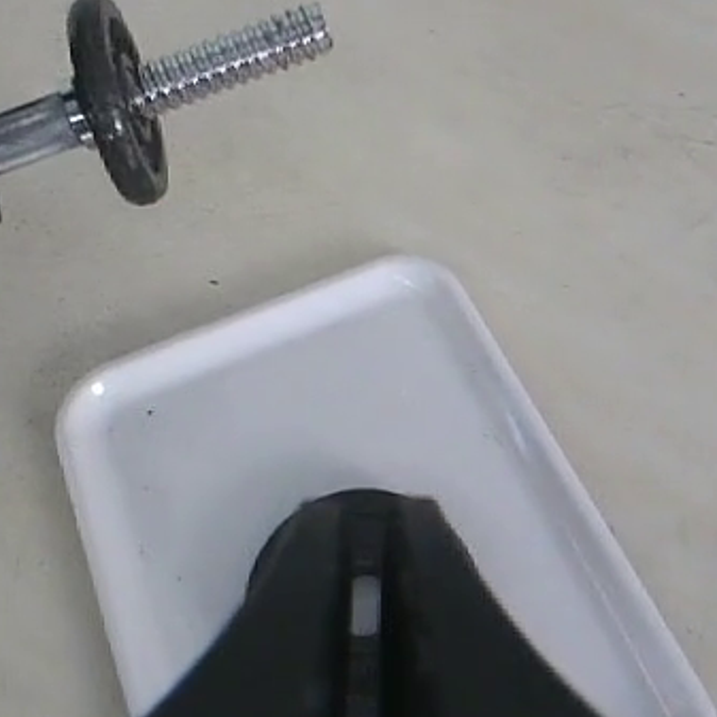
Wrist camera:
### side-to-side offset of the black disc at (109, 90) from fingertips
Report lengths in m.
0.088 to the left

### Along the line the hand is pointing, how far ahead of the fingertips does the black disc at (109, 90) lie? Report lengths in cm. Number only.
26.7

